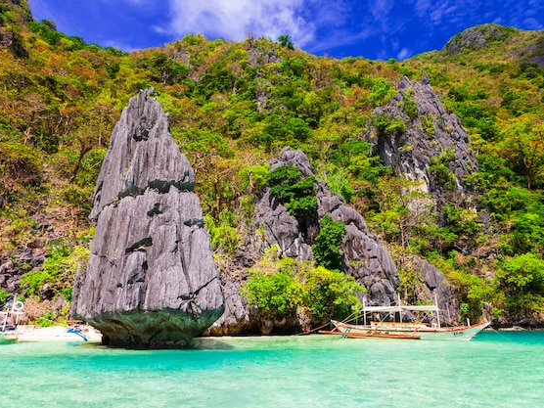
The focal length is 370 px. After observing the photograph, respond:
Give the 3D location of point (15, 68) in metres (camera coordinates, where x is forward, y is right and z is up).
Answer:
(39.14, -26.93, 14.26)

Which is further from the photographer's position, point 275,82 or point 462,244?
point 275,82

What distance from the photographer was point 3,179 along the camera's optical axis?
28.8 meters

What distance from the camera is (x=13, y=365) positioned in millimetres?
12798

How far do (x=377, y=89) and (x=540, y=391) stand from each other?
49415 mm

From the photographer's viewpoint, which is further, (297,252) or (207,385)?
(297,252)

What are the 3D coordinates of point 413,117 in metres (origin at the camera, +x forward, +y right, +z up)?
(45.31, 17.07, 10.40)

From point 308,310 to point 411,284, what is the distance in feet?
33.9

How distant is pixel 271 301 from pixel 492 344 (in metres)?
12.8

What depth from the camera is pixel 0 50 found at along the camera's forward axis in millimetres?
43771

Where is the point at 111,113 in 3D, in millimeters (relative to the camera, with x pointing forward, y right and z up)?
(37603, -16191, 9156)

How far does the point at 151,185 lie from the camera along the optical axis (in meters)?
18.3

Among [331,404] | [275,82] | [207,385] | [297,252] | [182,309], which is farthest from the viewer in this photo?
[275,82]

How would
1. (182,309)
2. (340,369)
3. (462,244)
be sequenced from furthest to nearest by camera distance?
1. (462,244)
2. (182,309)
3. (340,369)

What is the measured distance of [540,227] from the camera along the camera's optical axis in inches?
1428

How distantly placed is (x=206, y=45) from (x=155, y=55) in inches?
499

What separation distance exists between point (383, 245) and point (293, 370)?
24.1 meters

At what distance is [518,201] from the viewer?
39542 millimetres

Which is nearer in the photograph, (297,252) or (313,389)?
(313,389)

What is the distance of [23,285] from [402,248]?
97.6 feet

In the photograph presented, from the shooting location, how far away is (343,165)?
44701 mm

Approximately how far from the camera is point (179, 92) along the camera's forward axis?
5911 cm

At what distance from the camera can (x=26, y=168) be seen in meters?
31.0
